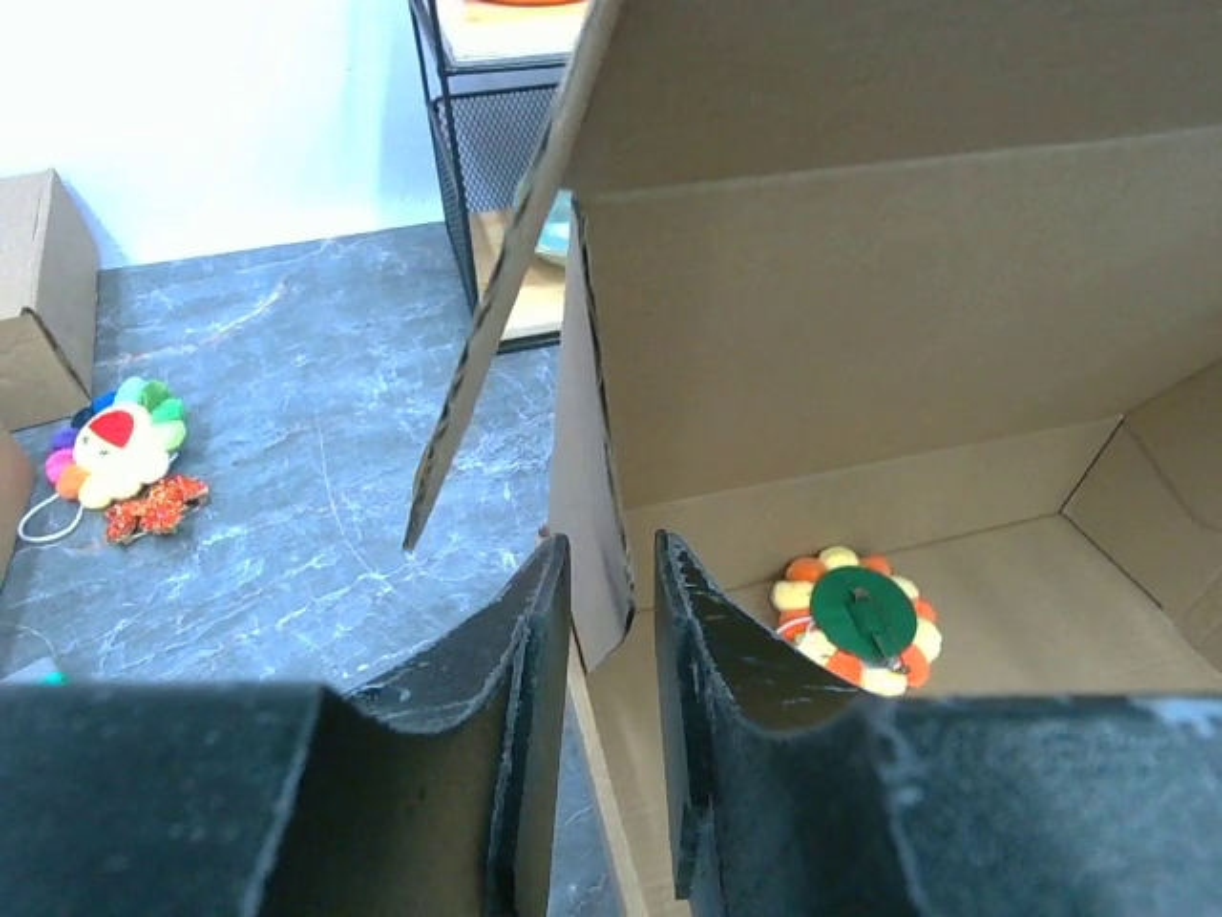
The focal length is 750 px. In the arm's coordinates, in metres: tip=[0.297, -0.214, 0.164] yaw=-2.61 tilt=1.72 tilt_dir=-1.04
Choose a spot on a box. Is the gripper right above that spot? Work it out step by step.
Box: at (48, 253)
Where the gripper would land: (610, 849)
Gap right in the picture ≈ -0.322 m
Gap up in the picture ≈ 0.294 m
Picture right, in the arm's axes = (cos(yaw), sin(yaw)) = (cos(-2.61), sin(-2.61)) = (-0.862, -0.507)
Picture up, in the arm's axes = (-sin(yaw), cos(yaw)) = (0.507, -0.862)
Move = gap right · picture right + gap up · picture up = -0.322 · (-0.862, -0.507) + 0.294 · (0.507, -0.862) = (0.427, -0.090) m
New position = tip + move = (0.297, -0.214) + (0.427, -0.090) = (0.724, -0.304) m
Distance to move = √(0.427² + (-0.090)²) = 0.436 m
Lined up (within 0.02 m)? 0.436 ≥ 0.02, so no
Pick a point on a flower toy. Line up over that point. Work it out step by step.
Flower toy: at (860, 619)
Where the gripper would land: (610, 849)
Gap right in the picture ≈ 0.098 m
Gap up in the picture ≈ 0.078 m
Picture right, in the arm's axes = (cos(yaw), sin(yaw)) = (cos(-2.61), sin(-2.61)) = (-0.862, -0.507)
Picture up, in the arm's axes = (-sin(yaw), cos(yaw)) = (0.507, -0.862)
Move = gap right · picture right + gap up · picture up = 0.098 · (-0.862, -0.507) + 0.078 · (0.507, -0.862) = (-0.045, -0.117) m
New position = tip + move = (0.297, -0.214) + (-0.045, -0.117) = (0.252, -0.331) m
Distance to move = √((-0.045)² + (-0.117)²) = 0.125 m
Lined up to begin with (within 0.02 m)? 0.125 ≥ 0.02, so no
